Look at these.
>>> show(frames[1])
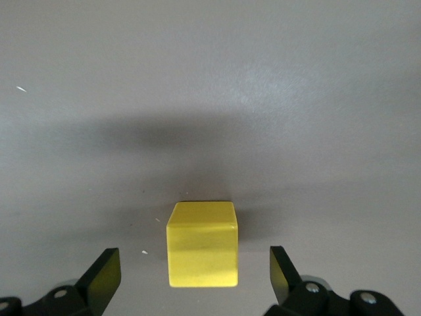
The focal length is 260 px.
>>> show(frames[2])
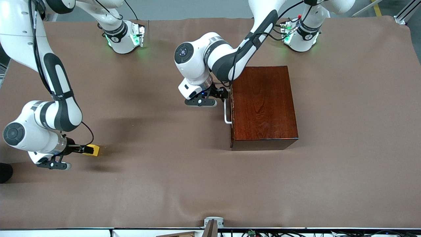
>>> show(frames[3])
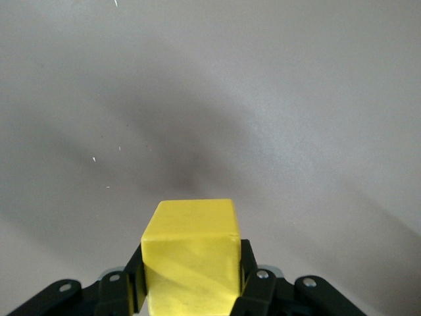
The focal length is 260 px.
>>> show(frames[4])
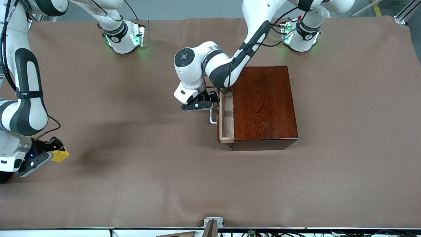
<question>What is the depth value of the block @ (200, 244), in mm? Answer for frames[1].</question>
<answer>Around 179 millimeters</answer>
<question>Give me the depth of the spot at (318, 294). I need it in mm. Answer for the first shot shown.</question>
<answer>Around 99 millimeters</answer>
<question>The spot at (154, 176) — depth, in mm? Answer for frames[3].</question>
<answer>Around 293 millimeters</answer>
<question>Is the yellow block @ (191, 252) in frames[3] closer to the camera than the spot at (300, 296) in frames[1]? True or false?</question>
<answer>False</answer>
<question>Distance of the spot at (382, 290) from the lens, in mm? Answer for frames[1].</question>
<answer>Around 230 millimeters</answer>
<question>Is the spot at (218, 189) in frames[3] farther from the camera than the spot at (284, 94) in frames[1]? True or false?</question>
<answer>True</answer>
